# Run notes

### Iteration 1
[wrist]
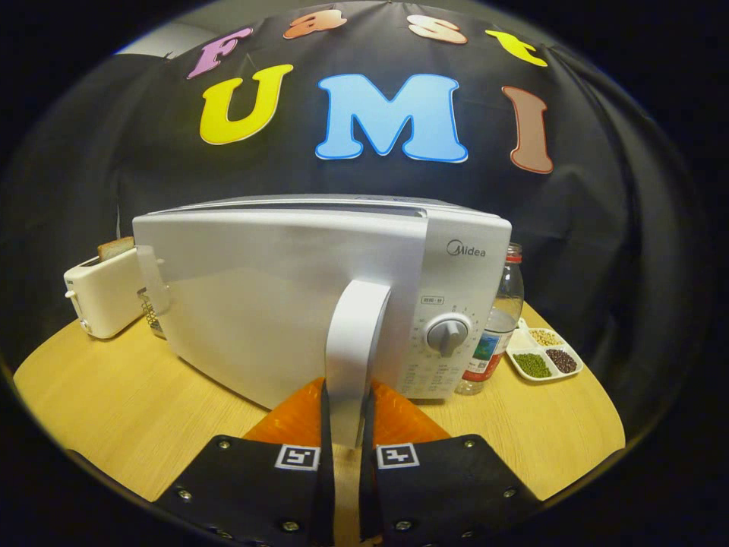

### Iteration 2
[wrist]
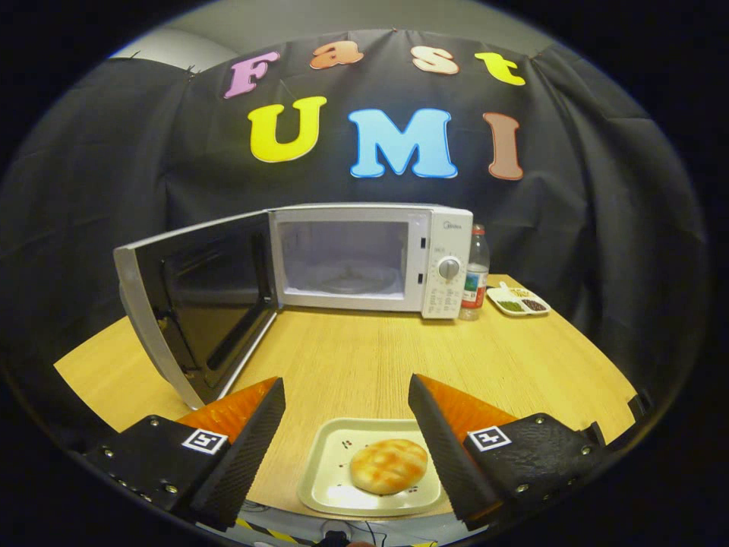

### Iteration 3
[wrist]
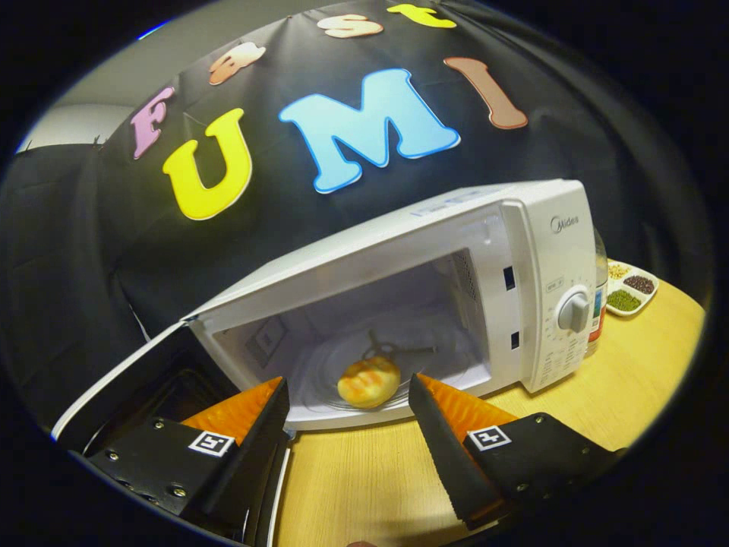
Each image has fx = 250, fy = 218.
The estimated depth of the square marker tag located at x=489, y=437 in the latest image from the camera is 62mm.
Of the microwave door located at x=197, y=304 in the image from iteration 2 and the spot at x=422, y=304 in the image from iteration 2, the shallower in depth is the microwave door located at x=197, y=304 in the image from iteration 2.
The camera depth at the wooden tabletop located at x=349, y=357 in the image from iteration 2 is 368mm.
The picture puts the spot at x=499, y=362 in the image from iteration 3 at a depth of 202mm.
